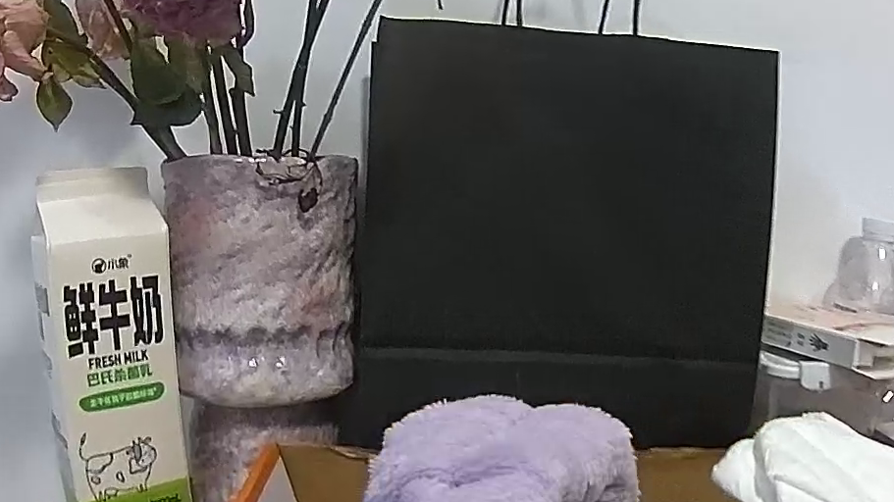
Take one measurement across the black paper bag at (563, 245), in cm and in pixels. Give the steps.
True size ≈ 24.9 cm
Edge pixels: (359, 228), (767, 262)
Size in the image = √((767 − 359)² + (262 − 228)²) = 409 px
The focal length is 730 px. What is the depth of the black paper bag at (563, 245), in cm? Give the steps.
Distance from the camera = focal length × true size / size in the image = 730 × 24.9 / 409 = 44.4 cm
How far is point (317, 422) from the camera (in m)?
0.445
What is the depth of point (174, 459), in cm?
40.7
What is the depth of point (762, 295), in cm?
42.8
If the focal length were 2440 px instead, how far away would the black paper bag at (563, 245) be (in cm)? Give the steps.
Distance from the camera = focal length × true size / size in the image = 2440 × 24.9 / 409 = 148.5 cm
